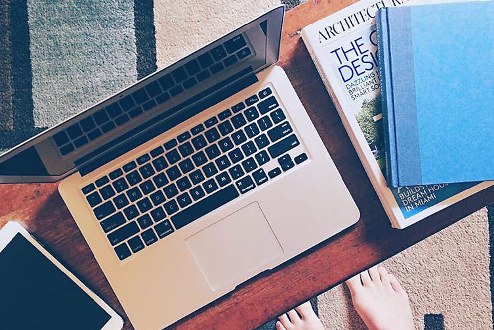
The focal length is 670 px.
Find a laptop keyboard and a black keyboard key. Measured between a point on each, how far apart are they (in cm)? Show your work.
Laptop keyboard: pixel (194, 174), depth: about 85.3 cm
Black keyboard key: pixel (204, 206), depth: about 85.7 cm
Gap in the image plane: about 4.3 cm
Depth gap = 85.7 - 85.3 = 0.4 cm
Distance = sqrt(gap in the image plane^2 + depth gap^2) = sqrt(4.3^2 + 0.4^2) = 4.3 cm
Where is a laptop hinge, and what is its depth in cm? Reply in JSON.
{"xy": [161, 125], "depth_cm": 85.8}
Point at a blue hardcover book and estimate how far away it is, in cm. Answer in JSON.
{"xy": [443, 93], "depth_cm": 84.3}
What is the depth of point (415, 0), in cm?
86.8
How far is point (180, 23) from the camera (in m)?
1.262
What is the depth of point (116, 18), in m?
1.263
